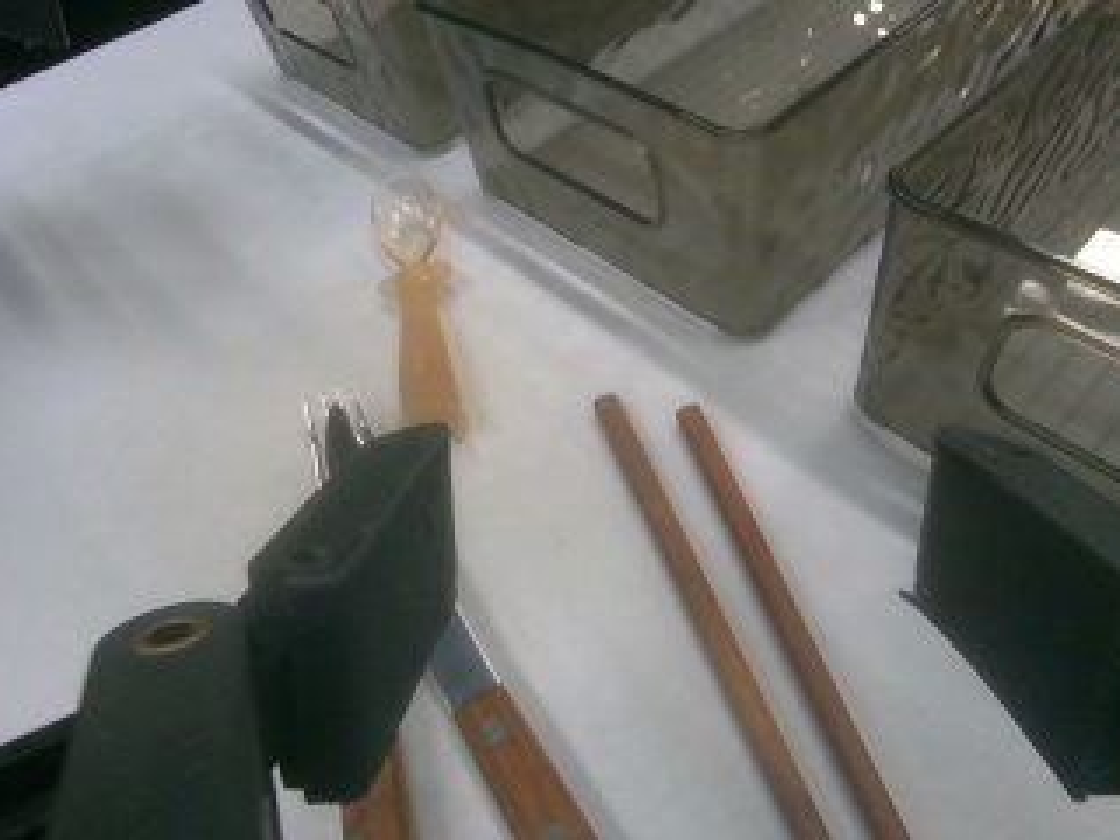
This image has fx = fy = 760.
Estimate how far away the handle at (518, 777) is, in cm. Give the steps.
Physical size ≈ 1.2 cm
Opposite edges: (496, 791), (547, 760)
Size in the image = √((547 − 496)² + (791 − 760)²) = 60 px
Distance from the camera = focal length × physical size / size in the image = 760 × 1.2 / 60 = 15.2 cm
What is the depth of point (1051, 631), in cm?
7.6
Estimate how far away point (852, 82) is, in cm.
20.0
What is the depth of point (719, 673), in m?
0.183
